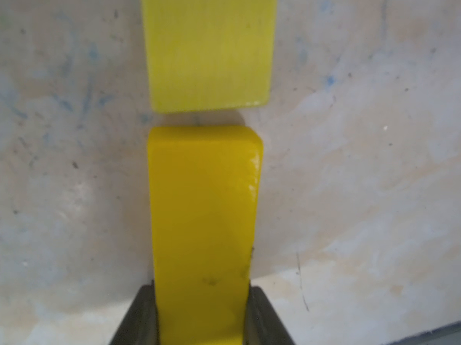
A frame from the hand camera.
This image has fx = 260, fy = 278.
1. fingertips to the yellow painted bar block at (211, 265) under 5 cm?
Yes
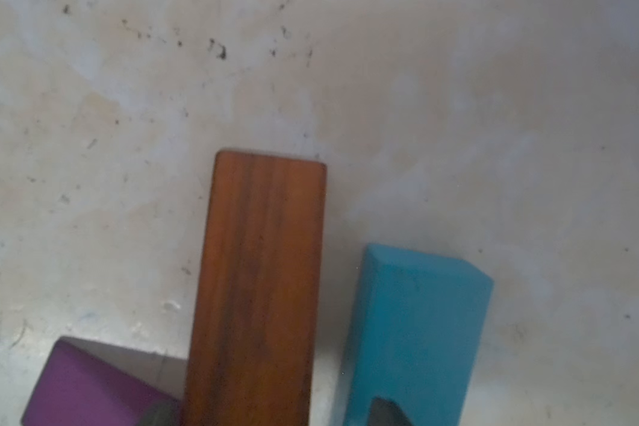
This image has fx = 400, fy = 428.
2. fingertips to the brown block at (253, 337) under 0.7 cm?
No
